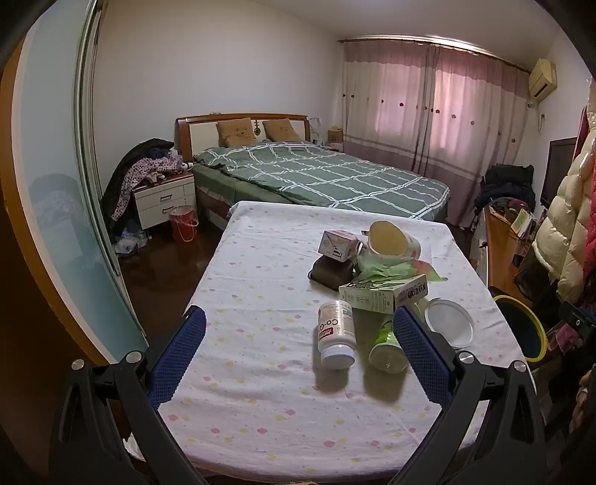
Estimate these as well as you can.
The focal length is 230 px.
Give me the range from the camera to the long box at (384, 295).
25.6 cm.
Give me the range from the camera to the small carton at (339, 244).
37.1 cm.
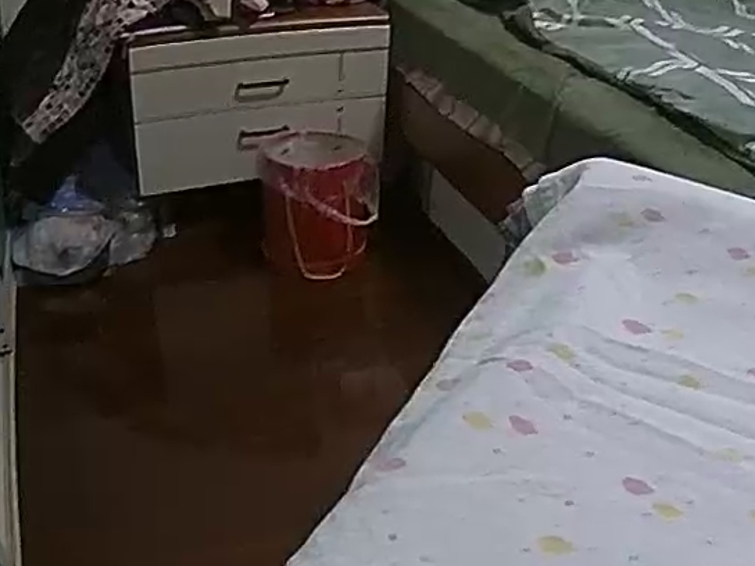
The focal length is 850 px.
Give me the range from the camera to the white nightstand at (254, 101).
175.5 cm.
Give me the range from the camera to the red bucket at (318, 199).
172.5 cm.
